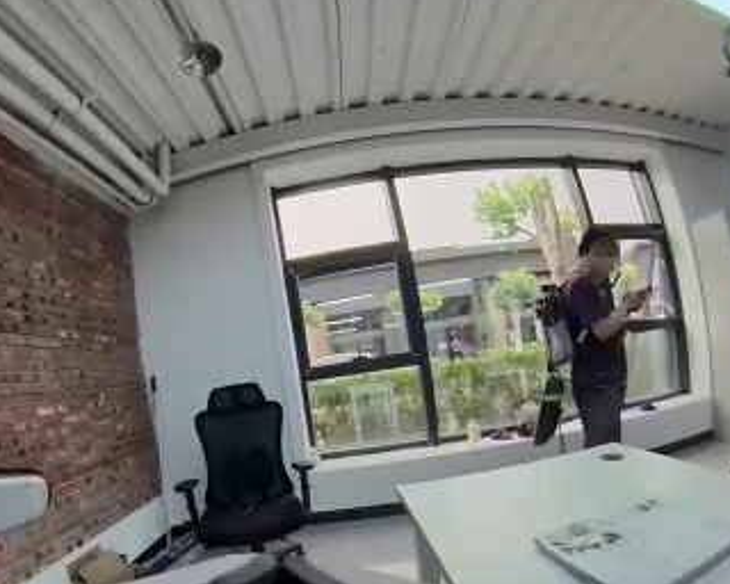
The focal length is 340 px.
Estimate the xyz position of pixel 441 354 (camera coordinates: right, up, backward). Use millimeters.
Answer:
(597, -465, -2662)

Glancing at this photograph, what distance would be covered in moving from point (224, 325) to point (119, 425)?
38.92 inches

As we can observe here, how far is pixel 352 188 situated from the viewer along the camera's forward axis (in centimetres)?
288.8

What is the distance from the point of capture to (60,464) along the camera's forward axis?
1095 mm

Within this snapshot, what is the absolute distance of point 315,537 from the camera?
1820 mm

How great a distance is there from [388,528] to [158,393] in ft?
6.210

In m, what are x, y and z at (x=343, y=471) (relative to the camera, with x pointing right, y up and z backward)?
(-0.112, -1.205, -2.126)

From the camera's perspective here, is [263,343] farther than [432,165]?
No

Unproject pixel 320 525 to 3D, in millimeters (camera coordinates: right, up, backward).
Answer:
(-249, -1580, -1974)

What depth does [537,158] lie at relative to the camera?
3.044m

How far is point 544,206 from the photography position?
3011mm

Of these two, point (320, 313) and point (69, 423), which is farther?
point (320, 313)

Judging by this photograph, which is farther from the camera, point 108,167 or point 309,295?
point 309,295

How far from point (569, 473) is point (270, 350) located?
6.385ft

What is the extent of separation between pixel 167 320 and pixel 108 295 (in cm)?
47.2

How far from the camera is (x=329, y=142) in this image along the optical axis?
2.565 metres

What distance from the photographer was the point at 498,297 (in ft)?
9.237

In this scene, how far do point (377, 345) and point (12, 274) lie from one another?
234.1 cm

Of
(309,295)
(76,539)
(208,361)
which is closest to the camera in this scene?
(76,539)

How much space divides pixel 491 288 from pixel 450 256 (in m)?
0.412

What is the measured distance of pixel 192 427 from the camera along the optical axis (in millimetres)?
2069

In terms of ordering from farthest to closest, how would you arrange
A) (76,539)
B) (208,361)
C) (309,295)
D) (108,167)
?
1. (309,295)
2. (208,361)
3. (108,167)
4. (76,539)

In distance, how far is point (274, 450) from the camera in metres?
1.688
